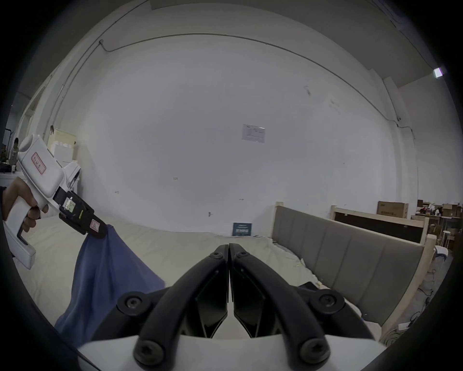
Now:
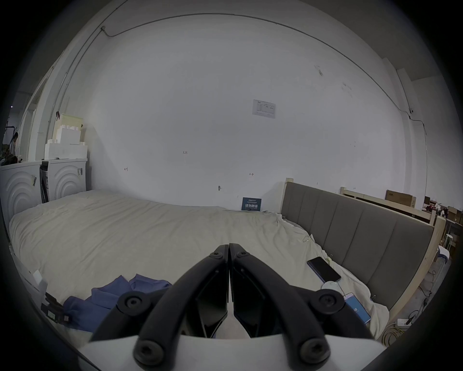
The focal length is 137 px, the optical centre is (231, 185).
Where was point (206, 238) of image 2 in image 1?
hidden
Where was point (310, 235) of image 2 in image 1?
[301, 259]
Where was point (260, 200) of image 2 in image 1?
[250, 225]
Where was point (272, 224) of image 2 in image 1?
[263, 249]
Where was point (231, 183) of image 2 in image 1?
[221, 209]
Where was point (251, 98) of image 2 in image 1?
[241, 123]
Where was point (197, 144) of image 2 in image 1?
[187, 170]
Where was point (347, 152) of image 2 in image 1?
[336, 170]
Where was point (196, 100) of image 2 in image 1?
[187, 125]
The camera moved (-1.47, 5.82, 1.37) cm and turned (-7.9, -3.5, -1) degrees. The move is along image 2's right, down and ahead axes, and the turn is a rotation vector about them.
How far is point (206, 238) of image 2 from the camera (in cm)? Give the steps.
In image 1: hidden, so can't triangulate
Estimated depth: about 65.3 cm
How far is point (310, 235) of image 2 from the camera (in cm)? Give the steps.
In image 1: (301, 259)
Lens distortion: too large to triangulate
Estimated depth: about 68.0 cm
